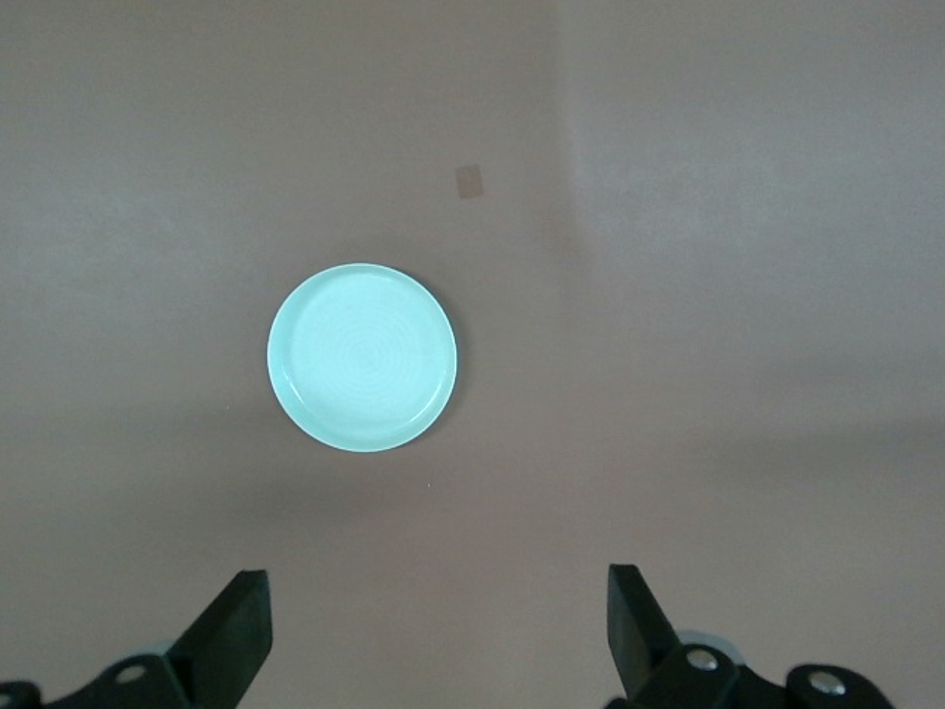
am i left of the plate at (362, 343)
no
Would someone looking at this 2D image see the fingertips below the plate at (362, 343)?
Yes.
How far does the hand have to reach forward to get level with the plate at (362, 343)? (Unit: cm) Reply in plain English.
The axial distance from the jaws to the plate at (362, 343) is 40.8 cm.
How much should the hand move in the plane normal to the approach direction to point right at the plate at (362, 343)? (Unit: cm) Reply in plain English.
The sideways and vertical offset from the gripper's axis to the plate at (362, 343) is 10.4 cm left and 4.4 cm up.
